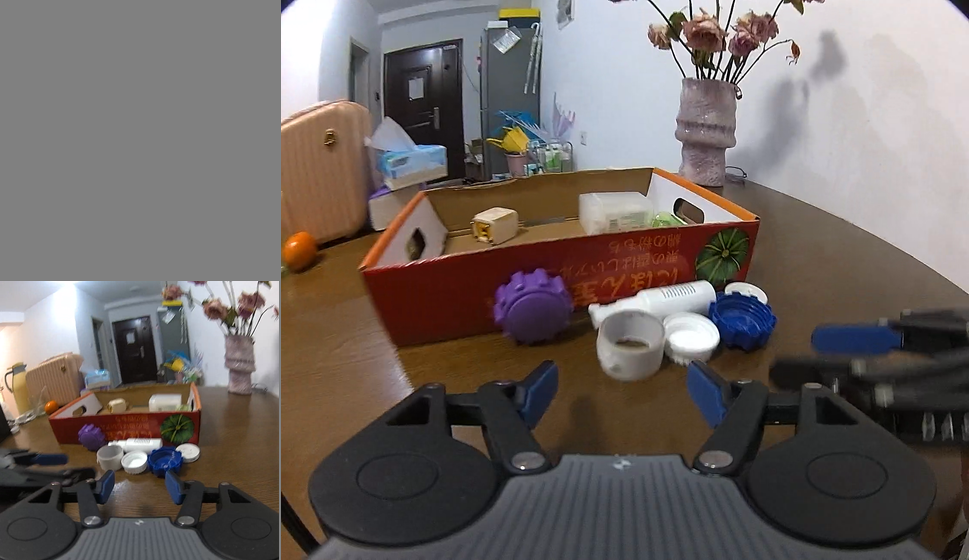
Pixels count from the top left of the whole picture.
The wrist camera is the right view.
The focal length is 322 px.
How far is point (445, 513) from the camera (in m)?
0.039
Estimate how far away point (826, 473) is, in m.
0.048
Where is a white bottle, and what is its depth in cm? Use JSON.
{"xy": [664, 297], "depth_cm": 23.5}
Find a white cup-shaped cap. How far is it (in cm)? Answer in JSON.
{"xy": [629, 351], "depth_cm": 18.5}
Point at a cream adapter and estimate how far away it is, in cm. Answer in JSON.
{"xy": [494, 225], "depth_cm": 35.1}
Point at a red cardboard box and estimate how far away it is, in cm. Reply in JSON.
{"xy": [452, 297], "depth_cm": 20.1}
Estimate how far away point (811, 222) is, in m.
0.516
